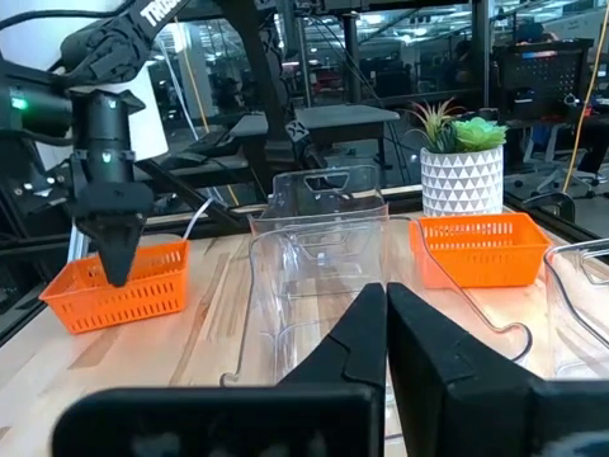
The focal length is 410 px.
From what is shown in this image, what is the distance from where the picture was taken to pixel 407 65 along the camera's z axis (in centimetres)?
376.9

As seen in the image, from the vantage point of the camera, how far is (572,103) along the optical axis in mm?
2390

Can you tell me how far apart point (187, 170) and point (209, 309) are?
0.726 meters

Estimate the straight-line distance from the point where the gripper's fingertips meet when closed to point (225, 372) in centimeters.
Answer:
32.9

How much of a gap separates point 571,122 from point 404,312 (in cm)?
301.9

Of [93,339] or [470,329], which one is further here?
[93,339]

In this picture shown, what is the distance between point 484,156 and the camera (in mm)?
610

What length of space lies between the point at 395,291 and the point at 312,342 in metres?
0.341

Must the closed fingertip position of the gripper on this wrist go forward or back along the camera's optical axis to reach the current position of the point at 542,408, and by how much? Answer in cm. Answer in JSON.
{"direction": "back", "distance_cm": 7.4}

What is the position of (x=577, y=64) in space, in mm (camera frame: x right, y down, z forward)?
(1670, -1008, 2343)

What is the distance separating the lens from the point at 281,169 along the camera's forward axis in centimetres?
72.5

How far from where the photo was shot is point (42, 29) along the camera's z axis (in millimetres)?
519

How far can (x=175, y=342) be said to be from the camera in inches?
18.16

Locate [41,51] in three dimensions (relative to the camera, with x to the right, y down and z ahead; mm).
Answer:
(-314, -213, 527)

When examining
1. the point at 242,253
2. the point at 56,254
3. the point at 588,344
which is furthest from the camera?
the point at 56,254

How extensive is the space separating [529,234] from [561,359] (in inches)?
7.46

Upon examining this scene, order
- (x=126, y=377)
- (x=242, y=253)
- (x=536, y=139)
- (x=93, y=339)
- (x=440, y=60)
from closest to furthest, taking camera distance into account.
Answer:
1. (x=126, y=377)
2. (x=93, y=339)
3. (x=242, y=253)
4. (x=536, y=139)
5. (x=440, y=60)

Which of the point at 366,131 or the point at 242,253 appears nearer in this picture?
the point at 242,253

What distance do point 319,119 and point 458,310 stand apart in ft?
3.240

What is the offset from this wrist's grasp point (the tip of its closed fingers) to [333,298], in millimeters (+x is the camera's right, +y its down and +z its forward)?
(14, 67, 395)

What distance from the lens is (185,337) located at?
47.0 centimetres

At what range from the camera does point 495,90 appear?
261.8 cm

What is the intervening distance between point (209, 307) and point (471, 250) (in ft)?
1.064

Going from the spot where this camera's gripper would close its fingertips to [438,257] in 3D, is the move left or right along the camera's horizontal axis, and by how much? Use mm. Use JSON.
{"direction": "right", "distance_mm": 136}

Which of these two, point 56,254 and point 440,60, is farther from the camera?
point 440,60

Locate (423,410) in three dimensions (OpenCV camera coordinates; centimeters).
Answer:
(2.1, 3.2, 6.9)

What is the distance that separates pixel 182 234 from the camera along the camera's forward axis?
2.639ft
